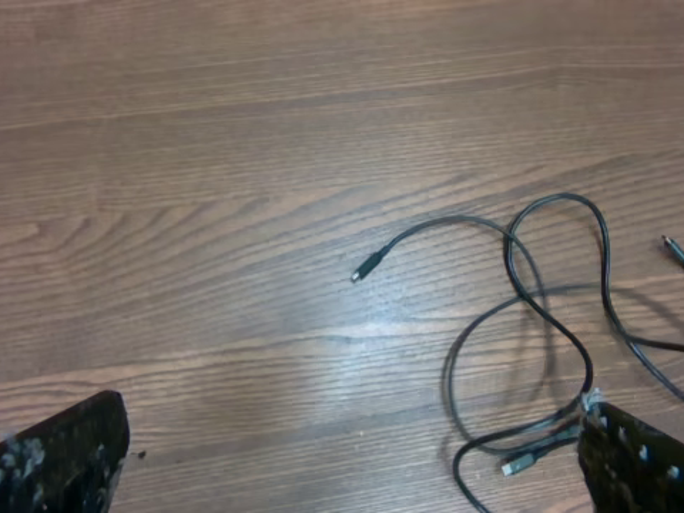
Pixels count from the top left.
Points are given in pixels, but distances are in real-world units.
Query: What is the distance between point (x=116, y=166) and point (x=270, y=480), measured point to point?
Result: roughly 28.9 centimetres
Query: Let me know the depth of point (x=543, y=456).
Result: roughly 36.6 centimetres
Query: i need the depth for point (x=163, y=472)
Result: roughly 34.9 centimetres
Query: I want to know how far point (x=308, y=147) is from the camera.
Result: roughly 41.8 centimetres
